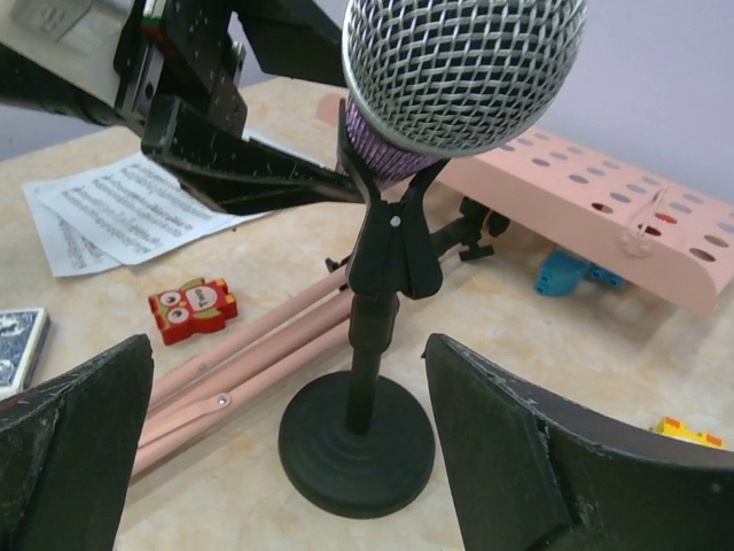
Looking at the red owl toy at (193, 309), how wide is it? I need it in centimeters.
Around 7 cm across.

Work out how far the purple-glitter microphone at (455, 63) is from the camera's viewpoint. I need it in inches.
The camera is 4 in from the purple-glitter microphone at (455, 63).

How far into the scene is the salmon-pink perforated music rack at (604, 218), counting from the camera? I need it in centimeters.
Around 36 cm.

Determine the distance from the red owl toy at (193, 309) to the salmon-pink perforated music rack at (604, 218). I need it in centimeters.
I'd say 33 cm.

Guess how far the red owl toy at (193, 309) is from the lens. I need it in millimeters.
Its depth is about 429 mm.

